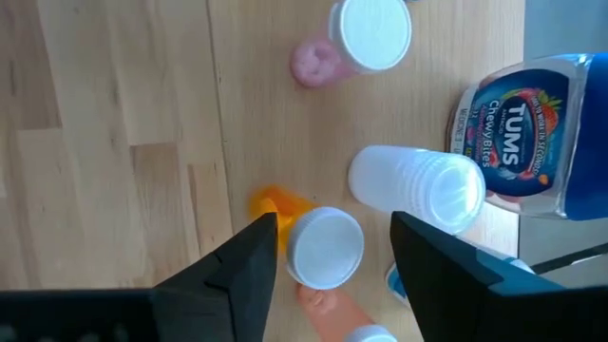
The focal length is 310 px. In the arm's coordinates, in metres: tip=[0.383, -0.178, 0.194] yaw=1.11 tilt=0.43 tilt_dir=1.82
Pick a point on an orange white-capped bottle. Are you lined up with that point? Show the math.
Orange white-capped bottle: pixel (326, 247)
Going straight down, the gripper lands at: (340, 224)
Gap right in the image ≈ -0.007 m
Gap up in the image ≈ -0.006 m
Image right, in the arm's axes = (cos(yaw), sin(yaw)) = (cos(1.11), sin(1.11)) = (0.445, 0.896)
Image up, in the arm's axes = (-sin(yaw), cos(yaw)) = (-0.896, 0.445)
Move = gap right * image right + gap up * image up = -0.007 * (0.445, 0.896) + (-0.006) * (-0.896, 0.445) = (0.002, -0.009) m
Goal = tip + move = (0.383, -0.178) + (0.002, -0.009) = (0.385, -0.187) m
Distance to move = sqrt(0.002^2 + (-0.009)^2) = 0.009 m
Lined up (within 0.02 m)? 0.009 < 0.02, so yes
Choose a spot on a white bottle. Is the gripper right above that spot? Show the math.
White bottle: pixel (418, 184)
Going straight down, the gripper lands at: (340, 224)
Gap right in the image ≈ 0.033 m
Gap up in the image ≈ 0.013 m
Image right, in the arm's axes = (cos(yaw), sin(yaw)) = (cos(1.11), sin(1.11)) = (0.445, 0.896)
Image up, in the arm's axes = (-sin(yaw), cos(yaw)) = (-0.896, 0.445)
Move = gap right * image right + gap up * image up = 0.033 * (0.445, 0.896) + 0.013 * (-0.896, 0.445) = (0.003, 0.035) m
Goal = tip + move = (0.383, -0.178) + (0.003, 0.035) = (0.386, -0.143) m
Distance to move = sqrt(0.003^2 + 0.035^2) = 0.035 m
Lined up (within 0.02 m)? 0.035 >= 0.02, so no
